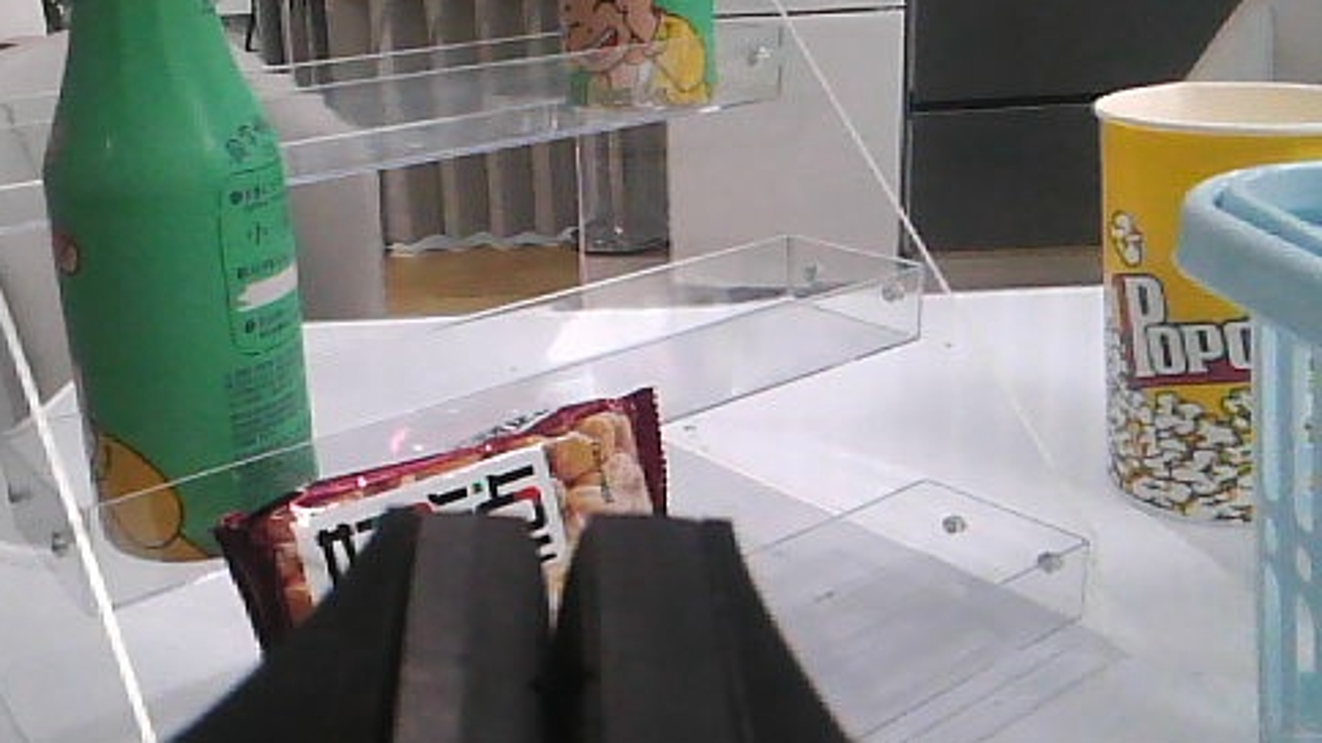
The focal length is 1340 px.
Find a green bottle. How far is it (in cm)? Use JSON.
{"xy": [165, 167], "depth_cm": 35.5}
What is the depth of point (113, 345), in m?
0.370
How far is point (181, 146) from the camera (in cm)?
35.7
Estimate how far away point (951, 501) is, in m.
0.624
